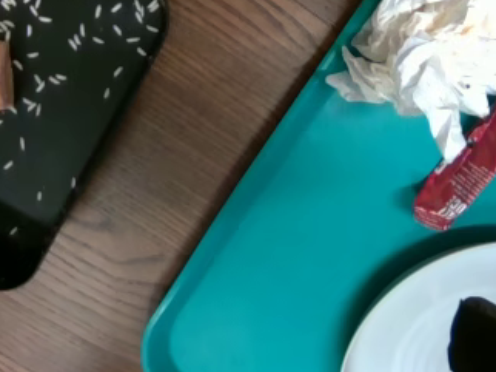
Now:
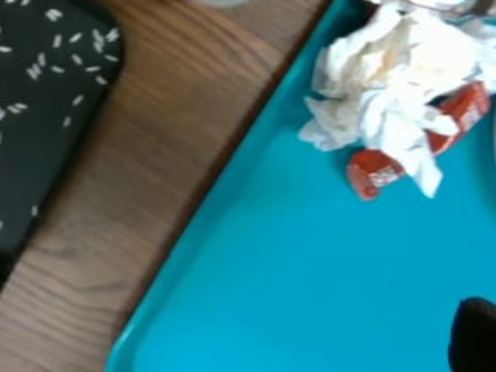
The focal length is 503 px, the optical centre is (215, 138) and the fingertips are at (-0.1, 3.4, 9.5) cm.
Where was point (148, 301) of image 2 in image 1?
[185, 277]
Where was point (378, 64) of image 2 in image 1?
[429, 22]
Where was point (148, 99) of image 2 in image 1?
[189, 71]
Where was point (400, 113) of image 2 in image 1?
[439, 72]
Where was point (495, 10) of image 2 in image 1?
out of view
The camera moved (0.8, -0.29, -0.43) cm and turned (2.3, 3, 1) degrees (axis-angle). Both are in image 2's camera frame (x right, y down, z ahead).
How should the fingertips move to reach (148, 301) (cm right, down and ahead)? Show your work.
Match in image 1: (185, 277)
Lens distortion: small
Without the rotation = (185, 277) rotated by (-2.3, -3, -1) degrees = (161, 300)
Parallax in x = 161 - 148 = 13 px
Pixels from centre = 161 - 215 = -54 px
Depth = (focal length · move right - pixels from centre · move ahead) / parallax = (503 · 0.8 - (-54) · (-0.43)) / 13 = (402.4 - 23.22) / 13 = 379.18 / 13 = 29.2 cm
Right of the camera = (x - centre x) · depth / focal length = (148 - 215) · 29.2 / 503 = -3.9 cm
Down from the camera = (y - centre y) · depth / focal length = (301 - 138) · 29.2 / 503 = 9.5 cm
Offset = (right, down, depth) - fingertips = (-3.9, 9.5, 29.2) - (-0.1, 3.4, 9.5) = (-3.8, 6.1, 19.7) cm
Is that point where the fingertips would close? no
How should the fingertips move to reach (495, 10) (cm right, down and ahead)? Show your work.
Match in image 1: out of view, so can't triangulate
Depth by eye ≈ 23.0 cm
Right of the camera = (x - centre x) · depth / focal length = (495 - 215) · 23.0 / 503 = 12.8 cm
Down from the camera = (y - centre y) · depth / focal length = (10 - 138) · 23.0 / 503 = -5.9 cm
Offset = (right, down, depth) - fingertips = (12.8, -5.9, 23.0) - (-0.1, 3.4, 9.5) = (12.9, -9.3, 13.5) cm
Is that point where the fingertips would close? no
